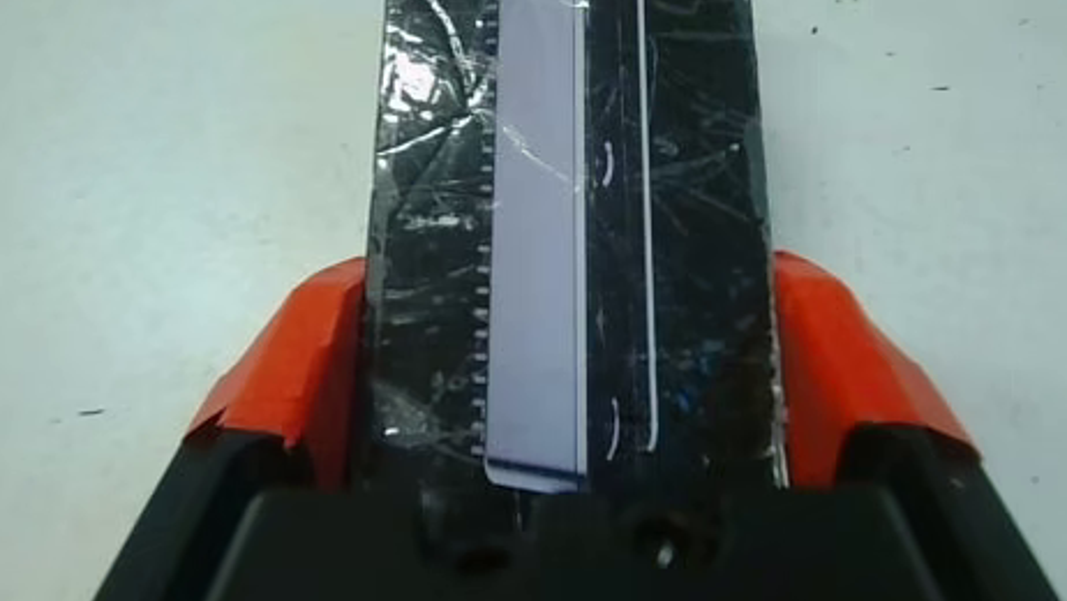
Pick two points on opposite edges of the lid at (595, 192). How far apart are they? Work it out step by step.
Actual size ≈ 6.2 cm
Opposite edges: (374, 189), (765, 195)
Size in the image = sqrt((765 - 374)^2 + (195 - 189)^2) = 391 px
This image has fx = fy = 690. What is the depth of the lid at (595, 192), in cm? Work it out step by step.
Depth = focal length * actual size / size in the image = 690 * 6.2 / 391 = 10.9 cm
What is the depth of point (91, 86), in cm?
15.2
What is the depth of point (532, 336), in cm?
10.4
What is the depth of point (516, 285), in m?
0.106
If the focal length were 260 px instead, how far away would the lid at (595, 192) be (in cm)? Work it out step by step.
Depth = focal length * actual size / size in the image = 260 * 6.2 / 391 = 4.1 cm
